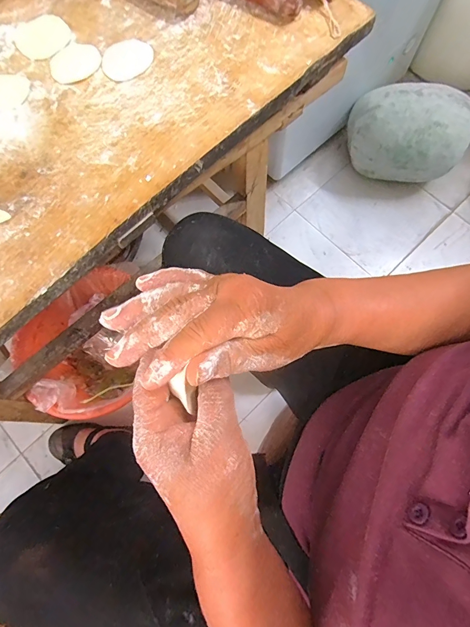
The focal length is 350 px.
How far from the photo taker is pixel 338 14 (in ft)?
1.495

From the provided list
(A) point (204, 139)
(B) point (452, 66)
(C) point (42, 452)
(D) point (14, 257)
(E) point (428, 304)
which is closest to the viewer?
(E) point (428, 304)

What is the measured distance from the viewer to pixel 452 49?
1.084 metres

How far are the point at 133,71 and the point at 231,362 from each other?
1.367 ft

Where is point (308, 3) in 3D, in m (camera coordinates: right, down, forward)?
(0.098, -0.413, 0.468)

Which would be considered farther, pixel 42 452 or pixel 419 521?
pixel 42 452

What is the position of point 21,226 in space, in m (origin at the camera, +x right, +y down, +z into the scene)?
(-0.233, -0.095, 0.382)

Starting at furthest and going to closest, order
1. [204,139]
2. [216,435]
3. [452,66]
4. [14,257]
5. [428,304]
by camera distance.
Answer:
[452,66] → [204,139] → [14,257] → [428,304] → [216,435]

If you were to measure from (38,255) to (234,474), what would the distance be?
1.016ft

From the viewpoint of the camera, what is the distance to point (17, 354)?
0.614m

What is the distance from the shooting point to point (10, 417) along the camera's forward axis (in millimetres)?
592

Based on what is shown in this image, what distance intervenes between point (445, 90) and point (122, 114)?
0.746m

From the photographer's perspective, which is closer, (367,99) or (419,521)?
(419,521)

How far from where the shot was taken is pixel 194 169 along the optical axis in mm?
411

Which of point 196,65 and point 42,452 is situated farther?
point 42,452

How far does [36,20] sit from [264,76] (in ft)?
1.041

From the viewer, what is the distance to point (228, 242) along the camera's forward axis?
16.55 inches

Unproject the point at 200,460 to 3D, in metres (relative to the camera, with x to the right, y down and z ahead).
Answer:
(-0.021, 0.086, 0.206)

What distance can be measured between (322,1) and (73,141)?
14.40 inches

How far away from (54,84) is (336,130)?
0.730 m

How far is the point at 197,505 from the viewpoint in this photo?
0.205 meters

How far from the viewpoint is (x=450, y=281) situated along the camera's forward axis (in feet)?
0.970

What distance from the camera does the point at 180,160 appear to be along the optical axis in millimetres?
402
